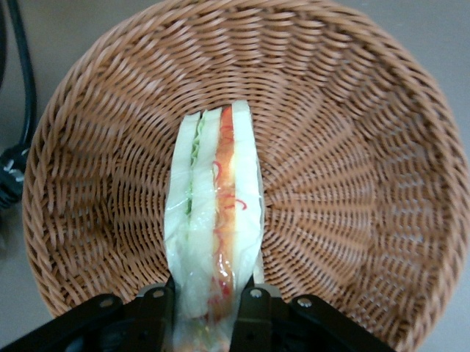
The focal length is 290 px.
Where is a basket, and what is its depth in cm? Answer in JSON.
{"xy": [352, 169], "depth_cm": 22.1}
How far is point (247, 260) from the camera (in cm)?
13.0
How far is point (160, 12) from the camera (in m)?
0.18
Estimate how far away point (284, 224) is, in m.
0.23
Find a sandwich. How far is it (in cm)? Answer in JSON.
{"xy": [213, 242], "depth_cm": 13.3}
